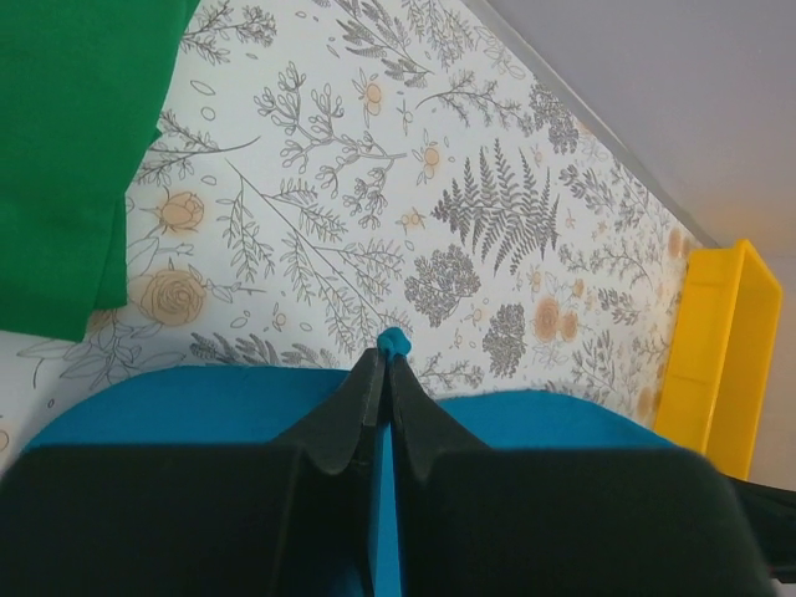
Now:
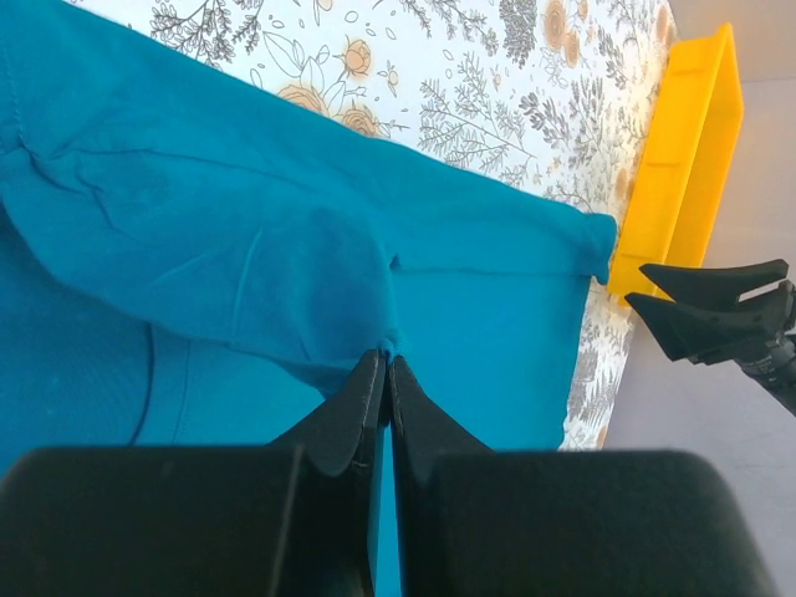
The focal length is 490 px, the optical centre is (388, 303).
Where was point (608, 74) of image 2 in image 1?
[616, 320]
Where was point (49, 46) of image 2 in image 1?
out of view
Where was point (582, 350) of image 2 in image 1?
hidden
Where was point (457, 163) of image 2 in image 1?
hidden
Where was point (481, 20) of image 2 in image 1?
[463, 365]
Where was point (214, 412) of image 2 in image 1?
out of view
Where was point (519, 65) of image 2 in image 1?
[509, 375]
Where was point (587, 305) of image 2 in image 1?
hidden
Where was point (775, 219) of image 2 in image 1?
out of view
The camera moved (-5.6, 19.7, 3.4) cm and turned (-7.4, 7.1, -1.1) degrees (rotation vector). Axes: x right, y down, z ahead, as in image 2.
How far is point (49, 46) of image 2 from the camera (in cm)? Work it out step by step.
Same point in image 1: out of view, so can't triangulate
Estimated depth ≈ 15.7 cm
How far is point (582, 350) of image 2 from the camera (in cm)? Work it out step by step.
Same point in image 1: hidden, so can't triangulate
Estimated depth ≈ 63.1 cm
